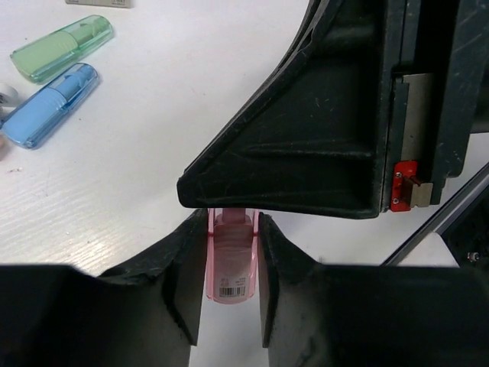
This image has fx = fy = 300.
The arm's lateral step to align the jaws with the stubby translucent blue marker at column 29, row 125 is 152mm left.
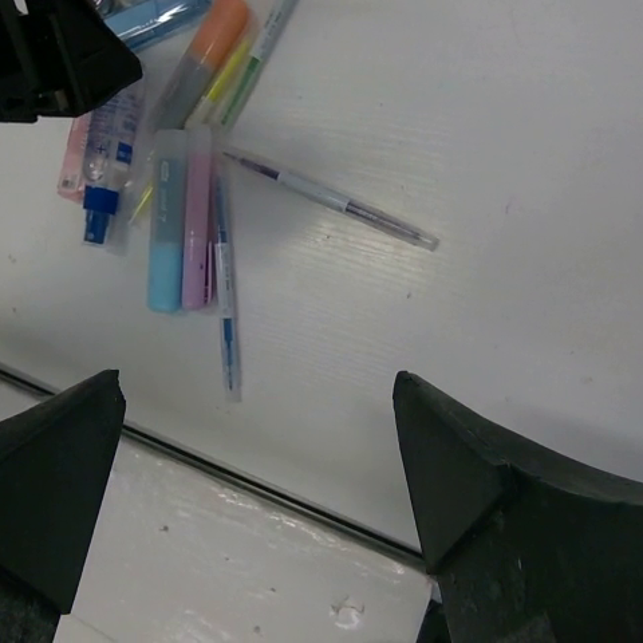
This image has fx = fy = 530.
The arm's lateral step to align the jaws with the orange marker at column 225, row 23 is 28mm left.
